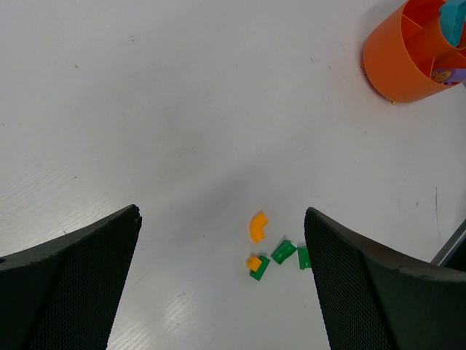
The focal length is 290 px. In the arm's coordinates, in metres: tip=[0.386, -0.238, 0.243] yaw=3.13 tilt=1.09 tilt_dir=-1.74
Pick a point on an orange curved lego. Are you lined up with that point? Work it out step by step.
Orange curved lego: pixel (259, 220)
Where the gripper would land if it went straight down: (176, 222)
Offset right in the image ≈ 0.113 m
Offset up in the image ≈ 0.005 m
Image right, in the arm's axes = (cos(yaw), sin(yaw)) = (cos(3.13), sin(3.13)) = (-1.000, 0.012)
Image up, in the arm's axes = (-sin(yaw), cos(yaw)) = (-0.012, -1.000)
Move = offset right × image right + offset up × image up = 0.113 × (-1.000, 0.012) + 0.005 × (-0.012, -1.000) = (-0.113, -0.004) m
Goal = tip + move = (0.386, -0.238) + (-0.113, -0.004) = (0.273, -0.242) m
Length of the move = √((-0.113)² + (-0.004)²) = 0.113 m
Lined up (within 0.02 m)? 0.113 ≥ 0.02, so no
